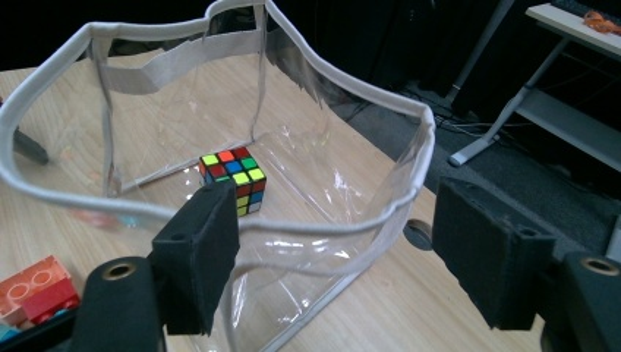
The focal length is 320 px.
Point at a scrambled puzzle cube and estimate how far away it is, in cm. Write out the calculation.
Position in the image: (224, 165)
Edge pixels: (218, 153), (254, 210)
Size in the image = √((254 - 218)² + (210 - 153)²) = 67 px
True size ≈ 7.8 cm
Depth = focal length × true size / size in the image = 320 × 7.8 / 67 = 37.3 cm
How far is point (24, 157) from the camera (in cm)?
36.7
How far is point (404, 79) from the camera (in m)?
2.021
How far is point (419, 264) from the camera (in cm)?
38.7
